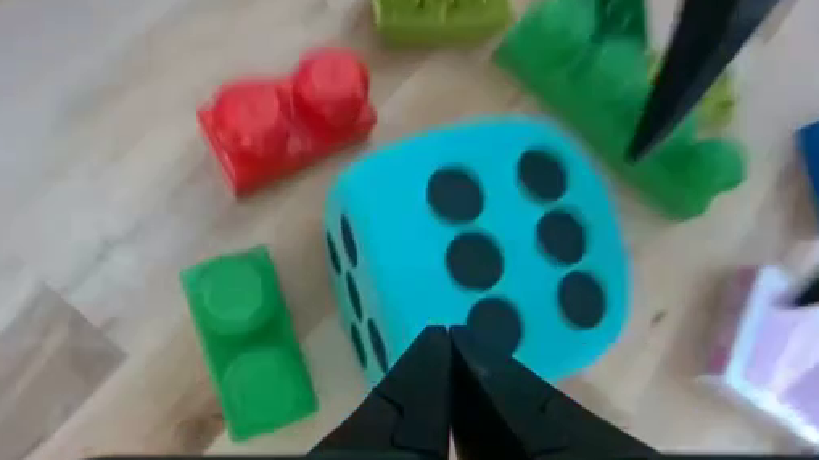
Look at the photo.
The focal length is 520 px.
[request] Is the width of the green brick seen at (232, 291) smaller than 2 cm?
[reply] nope
[request] With the green brick seen at (232, 291) as reference, answer right or left: where is the die seen at (475, 243) in the image?
[reply] right
